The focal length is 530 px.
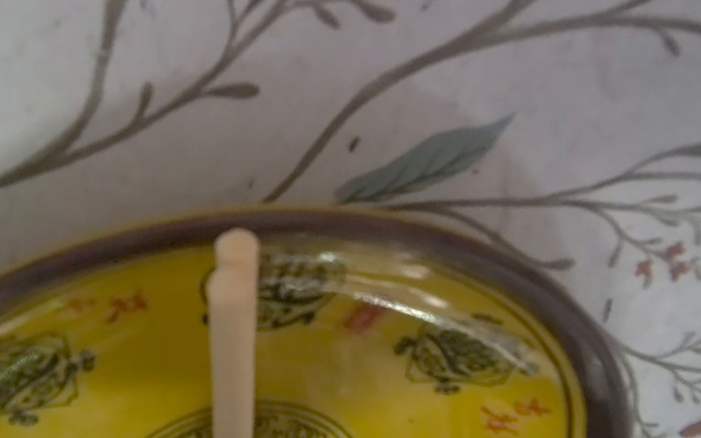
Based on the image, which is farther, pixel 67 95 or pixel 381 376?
pixel 381 376

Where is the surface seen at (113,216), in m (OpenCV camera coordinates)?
(-0.036, 0.000, 0.075)

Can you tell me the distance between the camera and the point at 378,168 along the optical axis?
0.286ft

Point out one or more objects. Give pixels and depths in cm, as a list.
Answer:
- dark yellow plate (462, 428): 11.7 cm

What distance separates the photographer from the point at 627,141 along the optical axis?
0.103 meters

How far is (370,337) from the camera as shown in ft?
0.316

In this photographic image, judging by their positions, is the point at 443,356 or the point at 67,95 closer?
the point at 67,95

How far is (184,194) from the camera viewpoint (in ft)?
0.253

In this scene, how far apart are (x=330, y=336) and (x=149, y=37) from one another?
0.181 feet

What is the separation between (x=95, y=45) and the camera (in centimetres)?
6.4

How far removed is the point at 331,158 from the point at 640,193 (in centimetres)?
6.1

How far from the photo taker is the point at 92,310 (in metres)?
0.072

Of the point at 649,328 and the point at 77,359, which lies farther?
the point at 649,328

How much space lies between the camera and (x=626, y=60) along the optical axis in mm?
95

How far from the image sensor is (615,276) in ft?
0.392

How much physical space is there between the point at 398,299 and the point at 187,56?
50 mm

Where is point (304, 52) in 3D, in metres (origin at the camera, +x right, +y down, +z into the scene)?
(-0.007, -0.022, 0.074)
